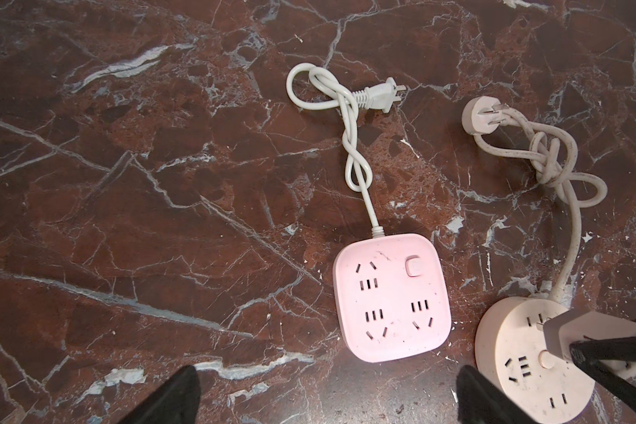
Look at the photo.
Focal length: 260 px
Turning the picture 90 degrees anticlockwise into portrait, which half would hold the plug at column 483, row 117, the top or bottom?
top
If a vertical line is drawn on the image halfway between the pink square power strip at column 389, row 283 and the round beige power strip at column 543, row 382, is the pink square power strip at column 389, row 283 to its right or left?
left
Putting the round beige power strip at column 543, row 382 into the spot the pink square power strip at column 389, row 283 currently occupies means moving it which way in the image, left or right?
left
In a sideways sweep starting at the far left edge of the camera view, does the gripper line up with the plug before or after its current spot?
after
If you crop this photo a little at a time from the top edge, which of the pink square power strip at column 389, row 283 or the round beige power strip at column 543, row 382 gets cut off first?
the pink square power strip
